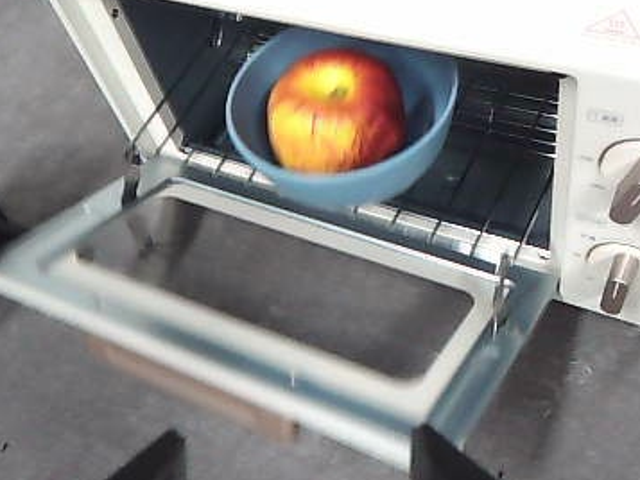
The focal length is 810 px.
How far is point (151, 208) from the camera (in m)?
0.60
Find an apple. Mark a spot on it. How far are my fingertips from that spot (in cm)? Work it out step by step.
Where the fingertips would meet: pixel (300, 454), depth ≈ 12.3 cm
Apple: pixel (337, 120), depth ≈ 39.4 cm
Ahead = object depth - fingertip depth = 39.4 - 12.3 = 27.1 cm
Right of the fingertips ≈ 2.0 cm
Down from the fingertips ≈ -9.8 cm
Straight-line distance = sqrt(ahead^2 + right^2 + down^2) = sqrt(27.1^2 + 2.0^2 + (-9.8)^2) = 28.9 cm
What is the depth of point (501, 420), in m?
0.46
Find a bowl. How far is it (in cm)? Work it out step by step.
Location: (429, 76)
Edges: (226, 101), (443, 142)
Size in the image = sqrt((443 - 226)^2 + (142 - 101)^2) = 221 px
True size ≈ 11.2 cm
Distance = focal length * true size / size in the image = 810 * 11.2 / 221 = 41.0 cm
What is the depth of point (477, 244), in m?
0.46
